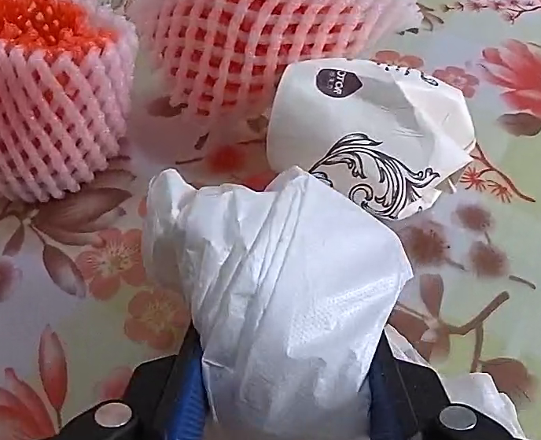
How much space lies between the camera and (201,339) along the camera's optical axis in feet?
0.33

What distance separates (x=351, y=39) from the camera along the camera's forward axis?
171 mm

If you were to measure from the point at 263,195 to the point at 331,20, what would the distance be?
0.09 m

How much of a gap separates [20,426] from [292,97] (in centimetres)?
14.8

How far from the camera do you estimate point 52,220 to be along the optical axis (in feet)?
0.65

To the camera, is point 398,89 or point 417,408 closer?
point 417,408

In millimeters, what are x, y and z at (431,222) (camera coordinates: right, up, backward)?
(61, -1, -179)

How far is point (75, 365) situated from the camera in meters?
0.16

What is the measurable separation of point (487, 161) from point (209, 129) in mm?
126

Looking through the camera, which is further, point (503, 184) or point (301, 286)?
point (503, 184)

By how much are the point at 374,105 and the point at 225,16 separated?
0.07 meters

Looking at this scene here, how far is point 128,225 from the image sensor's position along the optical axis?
19.2cm

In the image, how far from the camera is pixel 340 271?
102mm

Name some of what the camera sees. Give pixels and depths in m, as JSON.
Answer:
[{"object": "white plastic wad", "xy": [281, 293], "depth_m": 0.097}]

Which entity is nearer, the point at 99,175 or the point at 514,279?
the point at 514,279

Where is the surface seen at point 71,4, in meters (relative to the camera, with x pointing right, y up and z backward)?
(-0.079, 0.084, -0.166)

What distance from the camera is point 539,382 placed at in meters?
0.14

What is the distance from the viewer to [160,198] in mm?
109
